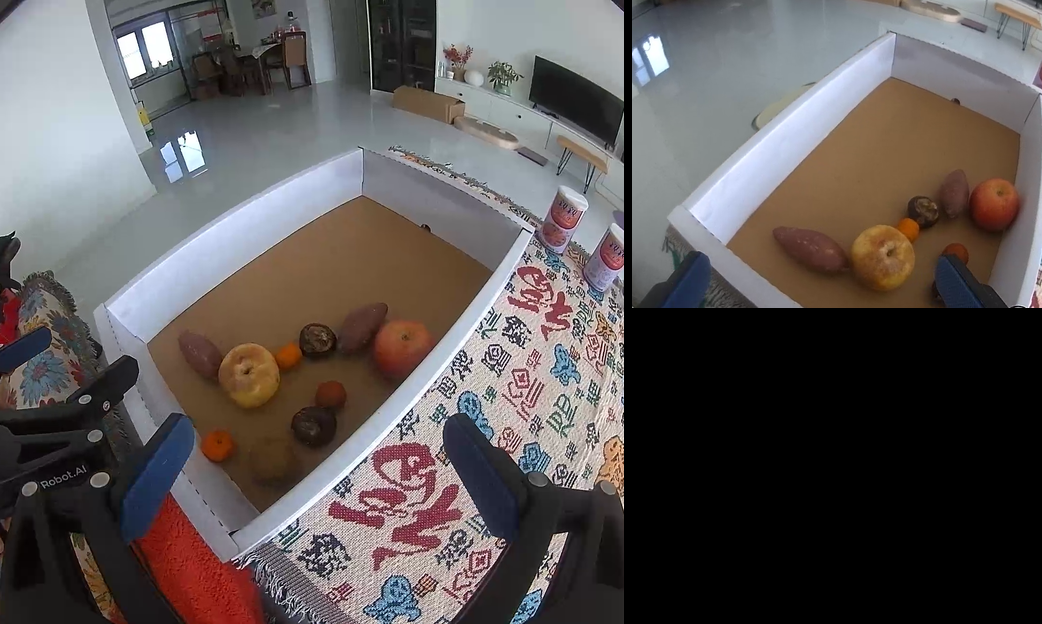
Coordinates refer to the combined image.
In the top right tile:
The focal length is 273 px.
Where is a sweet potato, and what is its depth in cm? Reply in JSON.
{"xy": [810, 249], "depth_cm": 26.8}
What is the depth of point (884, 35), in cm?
43.9
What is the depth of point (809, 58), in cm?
164.0
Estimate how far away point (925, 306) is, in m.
0.252
